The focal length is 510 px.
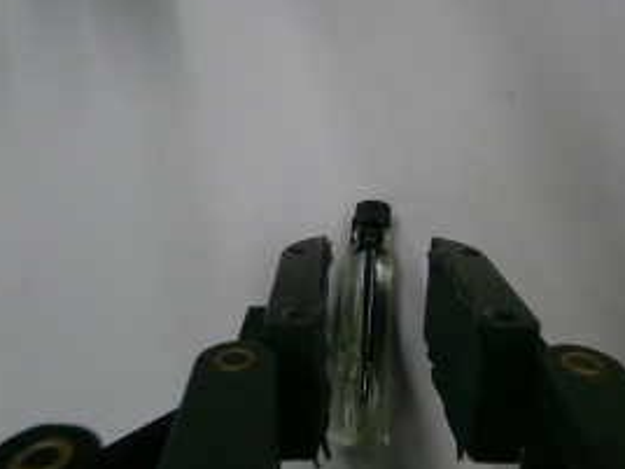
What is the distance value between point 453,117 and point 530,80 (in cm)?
2.4

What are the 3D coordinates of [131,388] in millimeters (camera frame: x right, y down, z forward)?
(-40, 34, 113)

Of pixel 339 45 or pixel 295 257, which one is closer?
pixel 295 257

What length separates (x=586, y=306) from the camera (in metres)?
0.11

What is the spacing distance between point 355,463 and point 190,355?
0.141 feet

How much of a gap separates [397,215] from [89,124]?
8.4 centimetres

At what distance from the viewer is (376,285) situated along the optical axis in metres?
0.11

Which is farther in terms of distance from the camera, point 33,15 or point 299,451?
point 33,15

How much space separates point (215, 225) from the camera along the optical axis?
0.406 feet

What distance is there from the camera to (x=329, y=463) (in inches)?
4.14

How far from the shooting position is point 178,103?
0.444ft

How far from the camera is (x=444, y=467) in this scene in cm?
10.4

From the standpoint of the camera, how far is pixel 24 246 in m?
0.12

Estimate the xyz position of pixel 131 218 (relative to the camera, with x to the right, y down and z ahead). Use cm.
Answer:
(-4.4, -0.4, 12.6)

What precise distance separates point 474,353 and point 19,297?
0.10 meters

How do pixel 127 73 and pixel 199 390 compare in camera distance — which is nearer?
pixel 199 390

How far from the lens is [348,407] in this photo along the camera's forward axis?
0.10m

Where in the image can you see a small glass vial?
(364,337)
